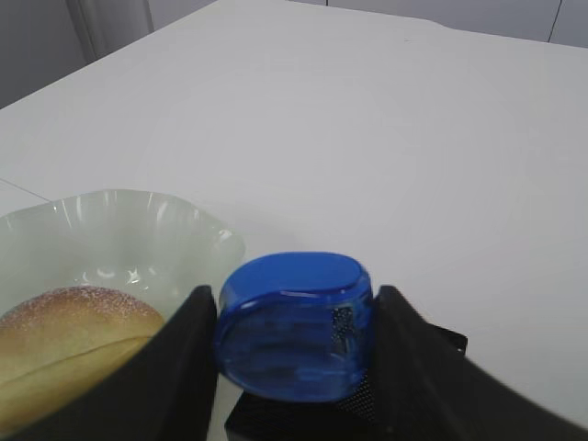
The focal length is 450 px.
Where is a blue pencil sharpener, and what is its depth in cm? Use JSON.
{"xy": [292, 339], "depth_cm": 10.7}
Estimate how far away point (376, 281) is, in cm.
34.1
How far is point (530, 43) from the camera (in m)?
0.675
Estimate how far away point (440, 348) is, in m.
0.085
